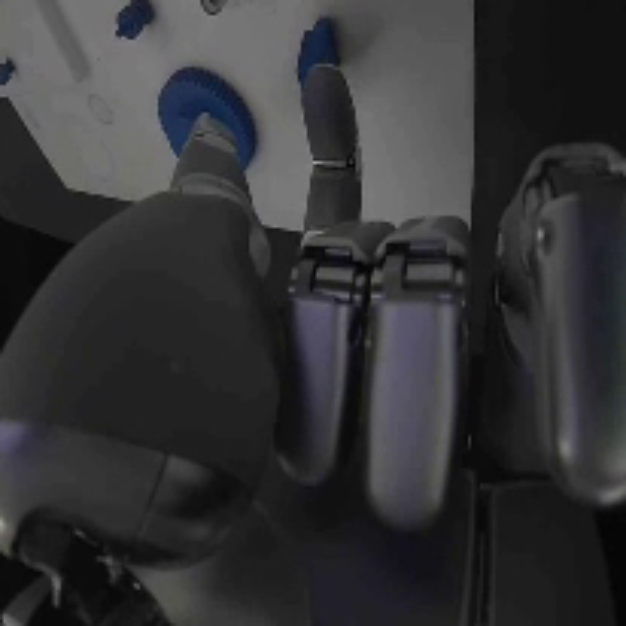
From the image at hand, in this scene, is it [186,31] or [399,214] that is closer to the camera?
[186,31]

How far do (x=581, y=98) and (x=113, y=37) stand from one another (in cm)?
24.0

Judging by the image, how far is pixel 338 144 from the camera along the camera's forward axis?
0.394ft

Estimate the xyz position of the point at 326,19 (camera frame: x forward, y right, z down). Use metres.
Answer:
(0.146, 0.007, -0.092)

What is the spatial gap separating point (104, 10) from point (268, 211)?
0.142 meters

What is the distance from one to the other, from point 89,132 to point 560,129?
0.313m

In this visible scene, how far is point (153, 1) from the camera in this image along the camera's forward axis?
0.551ft

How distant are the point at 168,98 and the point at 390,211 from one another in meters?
0.131

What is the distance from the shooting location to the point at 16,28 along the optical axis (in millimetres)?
195

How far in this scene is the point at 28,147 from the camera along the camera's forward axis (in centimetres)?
35.2

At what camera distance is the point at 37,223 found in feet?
1.694

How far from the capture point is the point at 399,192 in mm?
208

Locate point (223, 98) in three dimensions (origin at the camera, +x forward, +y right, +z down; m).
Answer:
(0.192, -0.045, -0.085)

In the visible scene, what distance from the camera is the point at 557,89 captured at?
0.465 ft

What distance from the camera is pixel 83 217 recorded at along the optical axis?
1.362 ft

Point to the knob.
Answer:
(192, 101)

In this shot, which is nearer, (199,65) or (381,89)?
(381,89)
